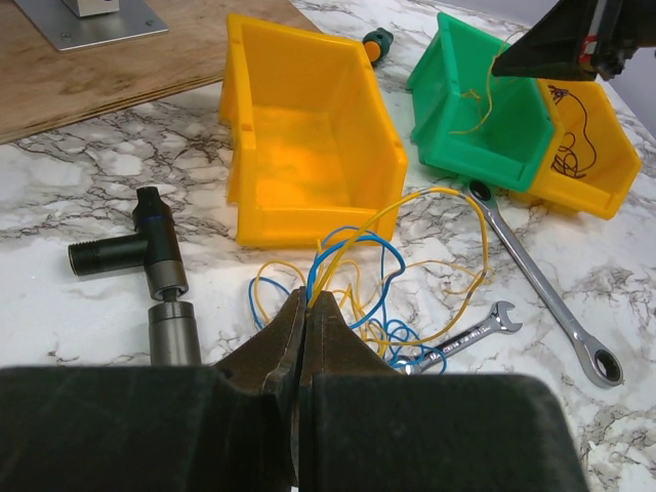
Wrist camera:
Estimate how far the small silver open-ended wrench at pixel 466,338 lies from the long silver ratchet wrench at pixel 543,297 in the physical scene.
11.0 centimeters
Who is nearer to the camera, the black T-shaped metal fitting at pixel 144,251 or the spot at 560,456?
the spot at 560,456
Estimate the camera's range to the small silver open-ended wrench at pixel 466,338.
32.7 centimeters
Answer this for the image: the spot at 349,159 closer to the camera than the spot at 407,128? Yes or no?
yes
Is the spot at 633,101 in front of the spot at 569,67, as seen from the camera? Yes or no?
no
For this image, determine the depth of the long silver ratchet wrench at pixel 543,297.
38.1 centimeters
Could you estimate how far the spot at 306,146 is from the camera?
37.5 centimeters
